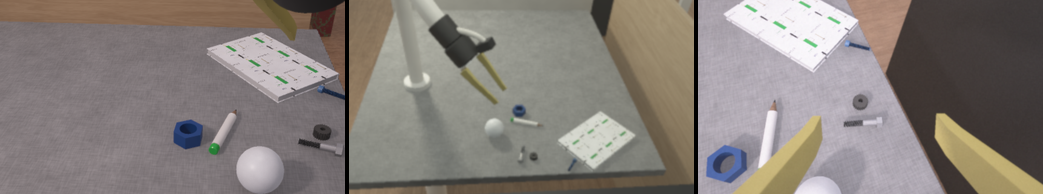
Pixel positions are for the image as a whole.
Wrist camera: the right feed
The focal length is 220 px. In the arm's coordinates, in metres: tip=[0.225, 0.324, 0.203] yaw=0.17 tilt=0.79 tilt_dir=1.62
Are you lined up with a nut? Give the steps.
Nut: pixel (719, 159)
Where the gripper would land, going straight down: (854, 174)
Offset right in the image ≈ -0.174 m
Offset up in the image ≈ 0.015 m
Image right, in the arm's axes = (cos(yaw), sin(yaw)) = (cos(0.17), sin(0.17)) = (0.986, 0.169)
Image up, in the arm's axes = (-sin(yaw), cos(yaw)) = (-0.169, 0.986)
Move = offset right · image right + offset up · image up = -0.174 · (0.986, 0.169) + 0.015 · (-0.169, 0.986) = (-0.174, -0.015) m
Target = tip + move = (0.225, 0.324) + (-0.174, -0.015) = (0.051, 0.309) m
Length of the move = √((-0.174)² + (-0.015)²) = 0.175 m
Lined up (within 0.02 m)? 0.175 ≥ 0.02, so no
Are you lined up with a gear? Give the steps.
Gear: pixel (858, 104)
Where the gripper would land, going straight down: (854, 174)
Offset right in the image ≈ 0.004 m
Offset up in the image ≈ 0.098 m
Image right, in the arm's axes = (cos(yaw), sin(yaw)) = (cos(0.17), sin(0.17)) = (0.986, 0.169)
Image up, in the arm's axes = (-sin(yaw), cos(yaw)) = (-0.169, 0.986)
Move = offset right · image right + offset up · image up = 0.004 · (0.986, 0.169) + 0.098 · (-0.169, 0.986) = (-0.013, 0.097) m
Target = tip + move = (0.225, 0.324) + (-0.013, 0.097) = (0.212, 0.421) m
Length of the move = √((-0.013)² + 0.097²) = 0.098 m
Lined up (within 0.02 m)? 0.098 ≥ 0.02, so no
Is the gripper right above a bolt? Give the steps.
Bolt: pixel (865, 122)
Where the gripper would land, going straight down: (854, 174)
Offset right in the image ≈ 0.014 m
Offset up in the image ≈ 0.069 m
Image right, in the arm's axes = (cos(yaw), sin(yaw)) = (cos(0.17), sin(0.17)) = (0.986, 0.169)
Image up, in the arm's axes = (-sin(yaw), cos(yaw)) = (-0.169, 0.986)
Move = offset right · image right + offset up · image up = 0.014 · (0.986, 0.169) + 0.069 · (-0.169, 0.986) = (0.002, 0.070) m
Target = tip + move = (0.225, 0.324) + (0.002, 0.070) = (0.227, 0.394) m
Length of the move = √(0.002² + 0.070²) = 0.070 m
Lined up (within 0.02 m)? 0.070 ≥ 0.02, so no
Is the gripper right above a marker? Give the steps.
Marker: pixel (768, 135)
Where the gripper would land, going straight down: (854, 174)
Offset right in the image ≈ -0.120 m
Offset up in the image ≈ 0.047 m
Image right, in the arm's axes = (cos(yaw), sin(yaw)) = (cos(0.17), sin(0.17)) = (0.986, 0.169)
Image up, in the arm's axes = (-sin(yaw), cos(yaw)) = (-0.169, 0.986)
Move = offset right · image right + offset up · image up = -0.120 · (0.986, 0.169) + 0.047 · (-0.169, 0.986) = (-0.126, 0.026) m
Target = tip + move = (0.225, 0.324) + (-0.126, 0.026) = (0.099, 0.350) m
Length of the move = √((-0.126)² + 0.026²) = 0.129 m
Lined up (within 0.02 m)? 0.129 ≥ 0.02, so no
